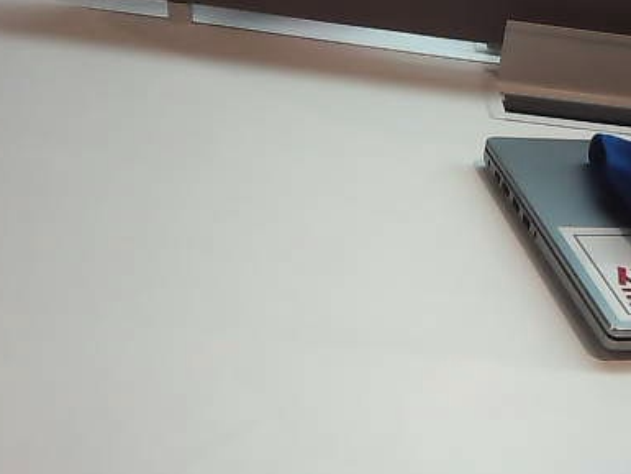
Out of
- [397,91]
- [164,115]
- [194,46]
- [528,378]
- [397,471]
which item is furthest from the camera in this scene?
[194,46]

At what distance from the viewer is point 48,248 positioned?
414mm

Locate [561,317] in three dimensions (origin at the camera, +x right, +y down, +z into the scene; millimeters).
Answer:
(131, 43, 383)

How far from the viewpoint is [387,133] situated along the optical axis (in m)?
0.59

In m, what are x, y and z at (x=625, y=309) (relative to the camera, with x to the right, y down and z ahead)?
(0.155, 0.036, 0.356)

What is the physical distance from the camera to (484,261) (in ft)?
1.40

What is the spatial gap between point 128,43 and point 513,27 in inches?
14.43

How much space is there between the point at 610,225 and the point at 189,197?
0.26m

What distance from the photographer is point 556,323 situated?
377mm

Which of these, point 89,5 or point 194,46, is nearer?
point 194,46

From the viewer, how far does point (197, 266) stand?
1.331 feet

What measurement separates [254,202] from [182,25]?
396 mm

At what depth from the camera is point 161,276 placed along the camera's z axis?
1.301ft

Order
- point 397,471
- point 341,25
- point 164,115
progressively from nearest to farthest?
point 397,471 < point 164,115 < point 341,25

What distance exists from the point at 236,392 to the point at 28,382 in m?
0.08

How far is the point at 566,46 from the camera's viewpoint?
2.362ft

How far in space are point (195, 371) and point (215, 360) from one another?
0.035 feet

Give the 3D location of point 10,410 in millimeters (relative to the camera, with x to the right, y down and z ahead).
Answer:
(-119, 69, 309)

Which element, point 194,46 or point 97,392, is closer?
point 97,392

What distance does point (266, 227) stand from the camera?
0.45 metres

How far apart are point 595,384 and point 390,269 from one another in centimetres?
13.0

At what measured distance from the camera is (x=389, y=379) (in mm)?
333

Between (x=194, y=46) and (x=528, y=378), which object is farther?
(x=194, y=46)
